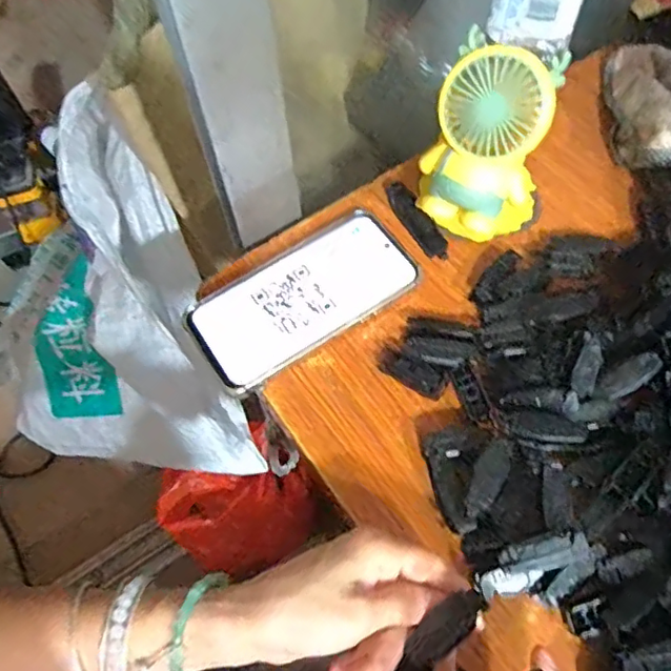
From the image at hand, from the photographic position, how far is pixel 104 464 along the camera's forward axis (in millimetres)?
1021

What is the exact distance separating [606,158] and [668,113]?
0.202 ft

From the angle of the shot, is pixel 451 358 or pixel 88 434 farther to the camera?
pixel 88 434

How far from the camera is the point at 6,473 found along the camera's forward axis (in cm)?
102.7

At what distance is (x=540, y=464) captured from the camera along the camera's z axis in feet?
1.203

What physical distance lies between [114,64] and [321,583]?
501 mm

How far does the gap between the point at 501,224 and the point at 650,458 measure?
20.5 cm

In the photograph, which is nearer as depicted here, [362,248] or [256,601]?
[256,601]

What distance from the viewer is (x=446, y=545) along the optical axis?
368 millimetres

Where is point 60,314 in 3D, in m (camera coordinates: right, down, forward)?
(-0.339, -0.025, 0.753)

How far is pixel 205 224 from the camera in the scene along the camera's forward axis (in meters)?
0.669

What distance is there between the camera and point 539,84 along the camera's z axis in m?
0.350

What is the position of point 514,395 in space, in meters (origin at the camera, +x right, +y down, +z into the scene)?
(0.114, 0.038, 0.388)

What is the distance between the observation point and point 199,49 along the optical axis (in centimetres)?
34.1

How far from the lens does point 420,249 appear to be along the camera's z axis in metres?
0.475

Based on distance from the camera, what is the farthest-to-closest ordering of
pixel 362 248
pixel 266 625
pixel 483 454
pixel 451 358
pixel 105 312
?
pixel 105 312
pixel 362 248
pixel 451 358
pixel 483 454
pixel 266 625

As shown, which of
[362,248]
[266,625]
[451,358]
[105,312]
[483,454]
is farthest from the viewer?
[105,312]

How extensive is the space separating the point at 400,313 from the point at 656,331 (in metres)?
0.168

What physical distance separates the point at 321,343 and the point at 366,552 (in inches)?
6.34

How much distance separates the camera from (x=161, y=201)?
62.1cm

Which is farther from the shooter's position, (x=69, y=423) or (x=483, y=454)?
(x=69, y=423)

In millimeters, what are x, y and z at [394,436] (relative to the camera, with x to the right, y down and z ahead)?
(39, 67, 404)
